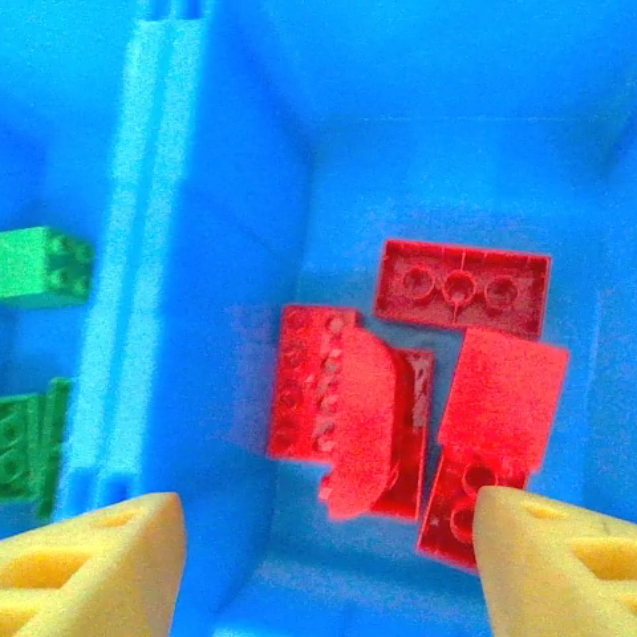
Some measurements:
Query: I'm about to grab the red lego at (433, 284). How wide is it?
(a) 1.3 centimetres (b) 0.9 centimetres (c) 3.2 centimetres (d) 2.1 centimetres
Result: c
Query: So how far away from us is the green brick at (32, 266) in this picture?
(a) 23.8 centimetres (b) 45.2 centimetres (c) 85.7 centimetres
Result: a
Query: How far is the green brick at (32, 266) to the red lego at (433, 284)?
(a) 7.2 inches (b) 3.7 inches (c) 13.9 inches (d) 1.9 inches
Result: a
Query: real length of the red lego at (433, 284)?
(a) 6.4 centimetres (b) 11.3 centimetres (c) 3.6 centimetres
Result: a
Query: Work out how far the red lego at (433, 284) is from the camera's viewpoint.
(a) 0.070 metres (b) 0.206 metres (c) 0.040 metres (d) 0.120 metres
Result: b
